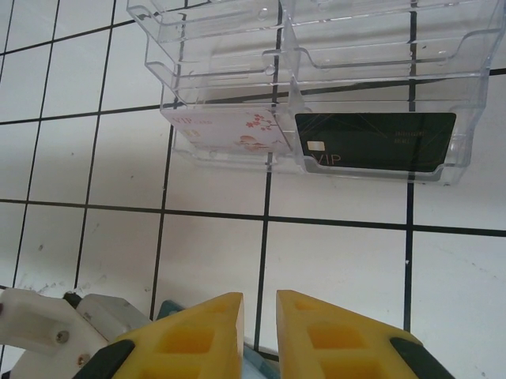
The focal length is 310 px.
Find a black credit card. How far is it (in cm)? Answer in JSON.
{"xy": [378, 141], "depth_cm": 18.4}
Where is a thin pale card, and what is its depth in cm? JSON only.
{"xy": [251, 132], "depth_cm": 22.1}
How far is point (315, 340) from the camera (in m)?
0.073
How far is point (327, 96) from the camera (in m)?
0.234
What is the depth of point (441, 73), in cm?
20.5
